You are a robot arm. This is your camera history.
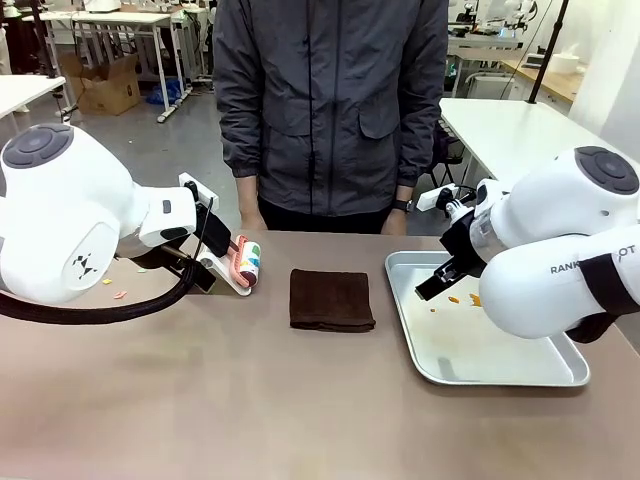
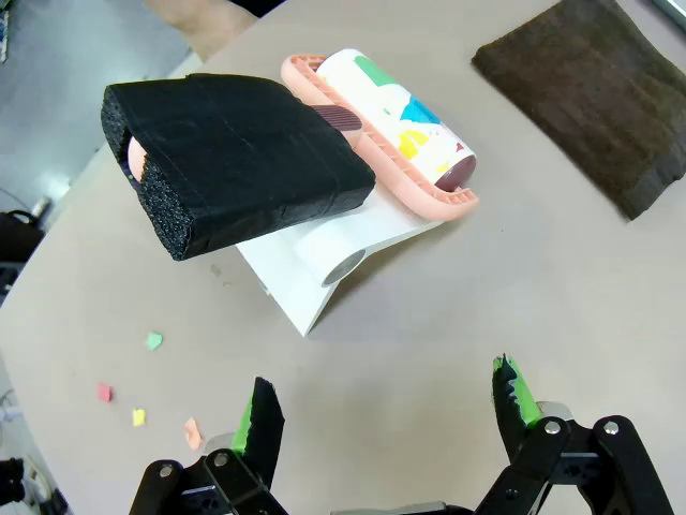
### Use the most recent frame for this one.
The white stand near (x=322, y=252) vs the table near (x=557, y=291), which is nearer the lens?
Depth-wise, of the white stand near (x=322, y=252) and the table near (x=557, y=291), the nearer is the white stand.

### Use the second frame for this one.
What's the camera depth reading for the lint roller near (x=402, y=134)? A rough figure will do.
Along the camera's viewing axis, the lint roller near (x=402, y=134) is 19 cm out.

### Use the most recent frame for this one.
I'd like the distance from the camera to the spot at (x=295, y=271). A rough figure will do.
The spot at (x=295, y=271) lies at roughly 21 cm from the camera.

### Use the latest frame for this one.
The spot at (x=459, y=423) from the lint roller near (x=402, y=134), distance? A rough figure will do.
The Euclidean distance from the spot at (x=459, y=423) to the lint roller near (x=402, y=134) measures 17 cm.

